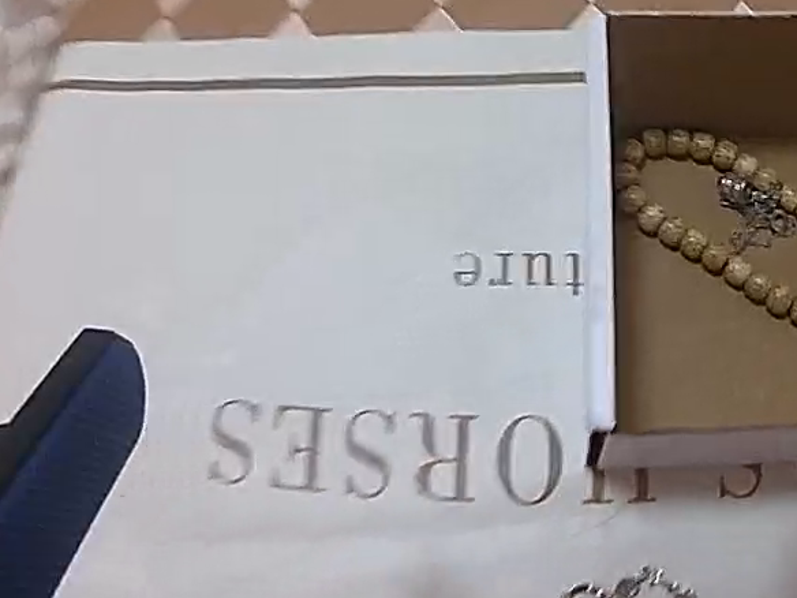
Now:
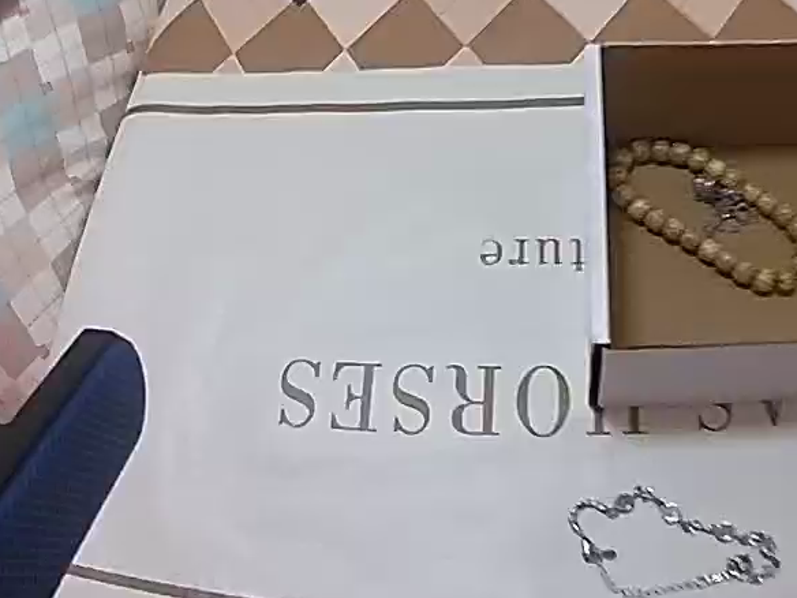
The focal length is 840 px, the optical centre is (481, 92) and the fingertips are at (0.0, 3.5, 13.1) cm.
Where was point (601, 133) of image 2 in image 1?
[606, 120]
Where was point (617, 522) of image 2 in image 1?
out of view
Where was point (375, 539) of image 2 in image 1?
out of view
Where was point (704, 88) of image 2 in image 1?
[735, 69]
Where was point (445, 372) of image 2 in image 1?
[409, 420]
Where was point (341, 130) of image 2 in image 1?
[290, 111]
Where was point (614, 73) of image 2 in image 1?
[624, 48]
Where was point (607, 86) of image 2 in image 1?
[615, 63]
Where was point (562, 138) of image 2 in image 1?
[557, 124]
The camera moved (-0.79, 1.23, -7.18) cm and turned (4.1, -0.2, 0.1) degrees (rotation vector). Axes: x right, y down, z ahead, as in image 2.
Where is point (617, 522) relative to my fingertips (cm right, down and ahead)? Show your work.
Match in image 1: out of view, so can't triangulate
Depth ≈ 27.3 cm
Right of the camera ≈ 4.9 cm
Down from the camera ≈ 15.6 cm
From the fingertips = (right, down, depth) − fingertips = (4.9, 15.6, 27.3) − (0.0, 3.5, 13.1) = (4.9, 12.1, 14.2) cm
Between the fingers? no
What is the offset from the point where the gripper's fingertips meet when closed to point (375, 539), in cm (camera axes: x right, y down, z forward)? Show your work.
Match in image 1: out of view, so can't triangulate
Depth ≈ 27.5 cm
Right of the camera ≈ -3.9 cm
Down from the camera ≈ 16.4 cm
From the fingertips = (right, down, depth) − fingertips = (-3.9, 16.4, 27.5) − (0.0, 3.5, 13.1) = (-3.9, 12.9, 14.4) cm
Between the fingers? no
